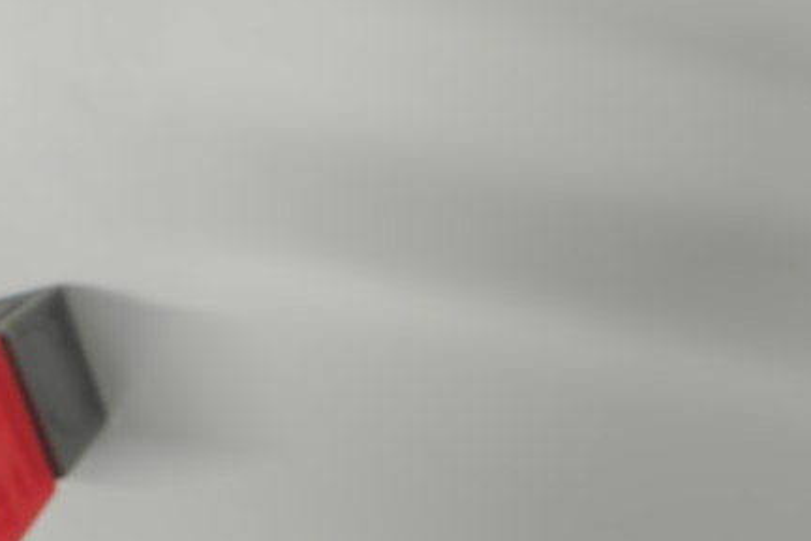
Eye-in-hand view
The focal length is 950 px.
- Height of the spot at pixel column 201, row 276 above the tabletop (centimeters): 0.0
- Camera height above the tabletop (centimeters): 33.3
